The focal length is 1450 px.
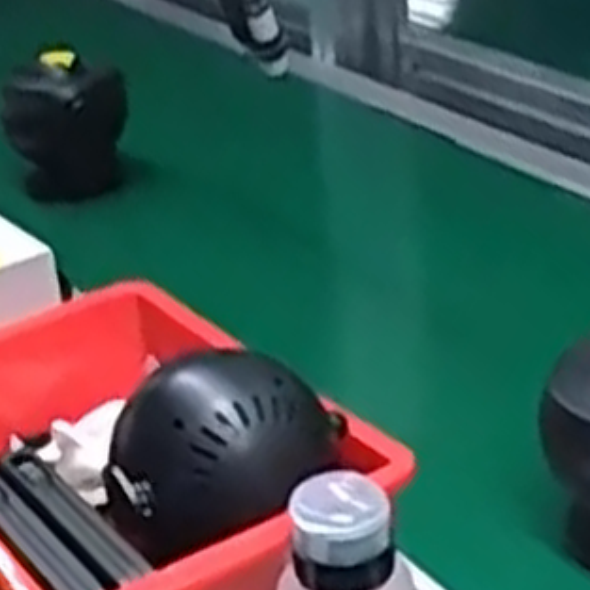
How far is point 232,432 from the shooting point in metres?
0.658

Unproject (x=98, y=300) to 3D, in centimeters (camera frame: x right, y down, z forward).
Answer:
(-11.7, 0.3, 86.0)

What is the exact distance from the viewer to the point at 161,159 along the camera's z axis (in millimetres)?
1273

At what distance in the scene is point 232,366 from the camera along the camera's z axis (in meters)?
0.688

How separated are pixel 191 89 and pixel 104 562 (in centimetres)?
62.7

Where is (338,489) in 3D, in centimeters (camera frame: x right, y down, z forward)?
(1.9, 8.3, 61.4)

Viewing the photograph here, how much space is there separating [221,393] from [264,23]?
0.333 metres

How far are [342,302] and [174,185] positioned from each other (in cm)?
27.1

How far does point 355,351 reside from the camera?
1525mm

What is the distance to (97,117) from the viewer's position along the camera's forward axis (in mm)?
1185

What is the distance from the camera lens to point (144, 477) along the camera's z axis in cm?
66.9

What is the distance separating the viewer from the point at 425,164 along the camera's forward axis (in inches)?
54.59

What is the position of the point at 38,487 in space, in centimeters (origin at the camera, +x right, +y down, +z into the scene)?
(-12.8, 9.6, 71.1)

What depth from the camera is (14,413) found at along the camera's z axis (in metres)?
0.872

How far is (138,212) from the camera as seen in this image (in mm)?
1299

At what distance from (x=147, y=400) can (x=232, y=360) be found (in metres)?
0.045

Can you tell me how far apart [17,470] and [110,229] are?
597 millimetres
